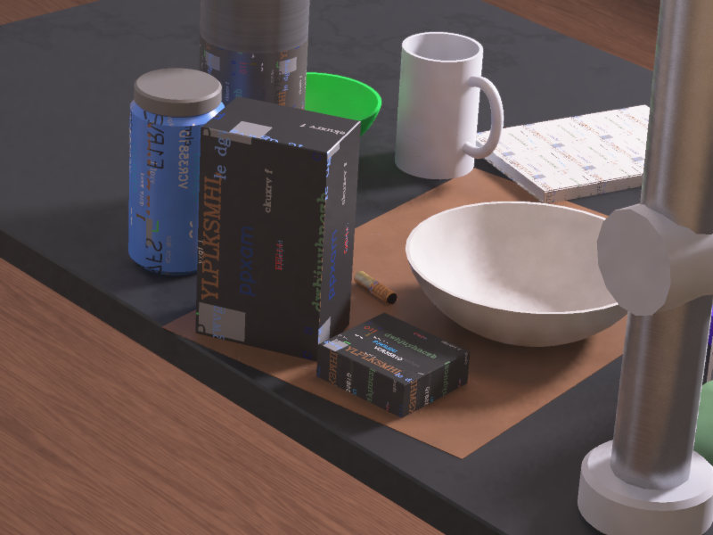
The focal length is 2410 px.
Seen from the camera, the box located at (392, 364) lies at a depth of 1.74m.
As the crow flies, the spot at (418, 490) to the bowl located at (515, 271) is 0.32m.
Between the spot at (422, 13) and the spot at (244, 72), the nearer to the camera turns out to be the spot at (244, 72).
